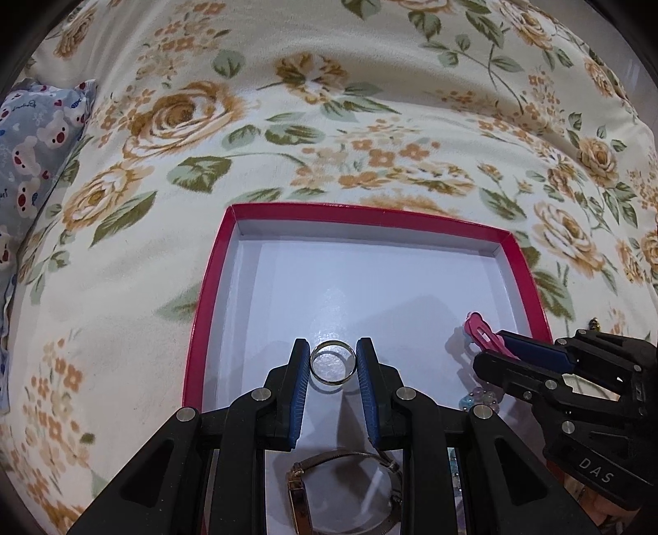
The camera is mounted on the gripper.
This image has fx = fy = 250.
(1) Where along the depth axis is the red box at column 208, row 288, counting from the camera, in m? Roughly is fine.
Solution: 0.12 m
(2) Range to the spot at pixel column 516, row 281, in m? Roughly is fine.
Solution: 0.16 m
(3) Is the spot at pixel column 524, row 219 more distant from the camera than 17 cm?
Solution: yes
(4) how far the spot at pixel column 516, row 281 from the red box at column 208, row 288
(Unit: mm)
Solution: 210 mm
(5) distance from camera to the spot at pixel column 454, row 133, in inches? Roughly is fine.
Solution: 11 in
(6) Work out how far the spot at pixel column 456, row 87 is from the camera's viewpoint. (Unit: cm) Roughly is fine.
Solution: 28 cm
